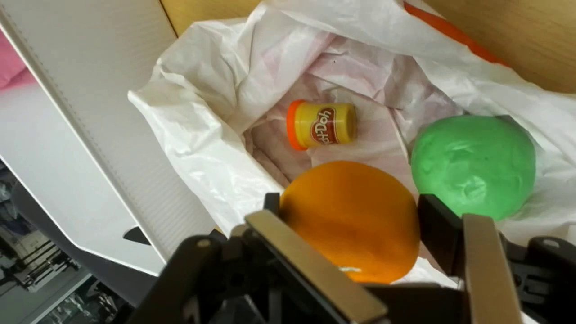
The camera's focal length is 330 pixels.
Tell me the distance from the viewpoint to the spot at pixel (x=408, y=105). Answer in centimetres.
27.2
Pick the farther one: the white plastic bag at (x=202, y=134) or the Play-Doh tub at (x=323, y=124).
Play-Doh tub
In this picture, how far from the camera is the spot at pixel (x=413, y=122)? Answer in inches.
10.7
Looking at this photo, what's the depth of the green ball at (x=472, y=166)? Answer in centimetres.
21.0
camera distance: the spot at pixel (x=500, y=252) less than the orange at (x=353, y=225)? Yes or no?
Yes.
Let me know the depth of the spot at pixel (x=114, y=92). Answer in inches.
12.0
